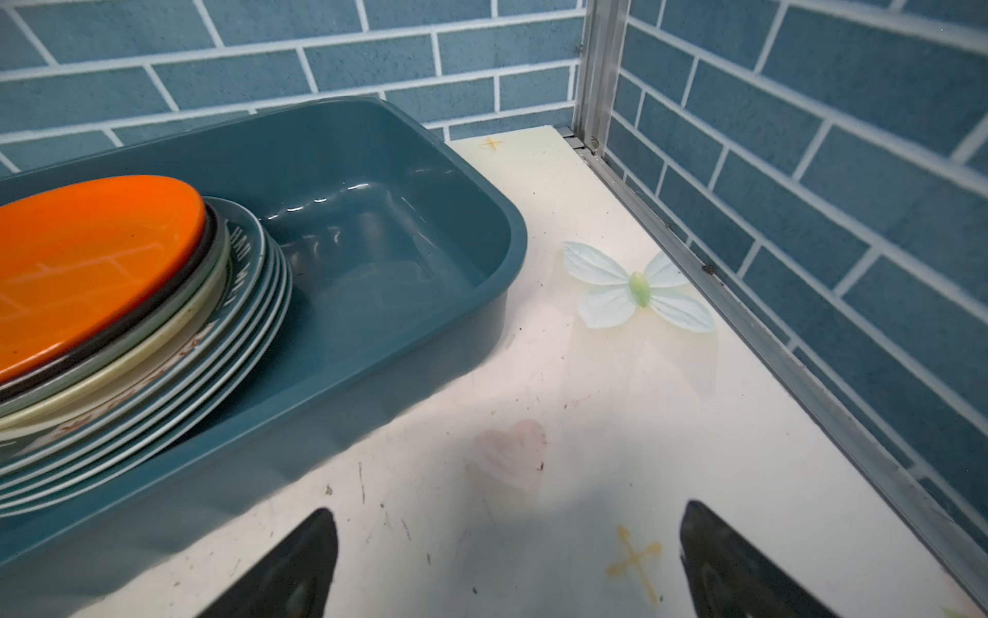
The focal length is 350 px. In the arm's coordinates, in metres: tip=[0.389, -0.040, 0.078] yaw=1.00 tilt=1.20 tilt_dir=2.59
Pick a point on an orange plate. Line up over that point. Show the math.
Orange plate: at (98, 241)
Spot straight below the gripper: (504, 569)
Error right in the picture: about -0.223 m
Error up in the picture: about 0.138 m
Picture right, in the arm's axes = (cos(yaw), sin(yaw)) = (cos(1.00), sin(1.00)) = (0.540, 0.841)
Picture up, in the arm's axes = (-sin(yaw), cos(yaw)) = (-0.841, 0.540)
Move = error right * picture right + error up * picture up = -0.223 * (0.540, 0.841) + 0.138 * (-0.841, 0.540) = (-0.236, -0.113) m
Goal = tip + move = (0.389, -0.040) + (-0.236, -0.113) = (0.153, -0.153) m
Length of the move = sqrt((-0.236)^2 + (-0.113)^2) = 0.262 m
Lined up before the move (within 0.02 m)? 0.262 >= 0.02, so no
